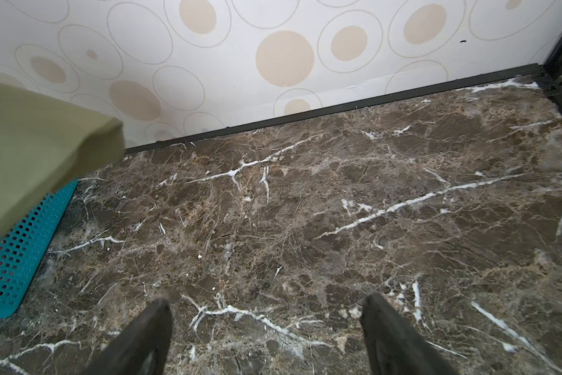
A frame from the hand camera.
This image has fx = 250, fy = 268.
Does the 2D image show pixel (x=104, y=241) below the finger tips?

No.

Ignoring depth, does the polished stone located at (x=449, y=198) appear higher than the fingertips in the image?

Yes.

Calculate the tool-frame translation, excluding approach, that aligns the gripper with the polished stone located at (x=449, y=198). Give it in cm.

Right by 24.7 centimeters; down by 10.1 centimeters.

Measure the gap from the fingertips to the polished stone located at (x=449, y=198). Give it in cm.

Approximately 34.6 centimeters.

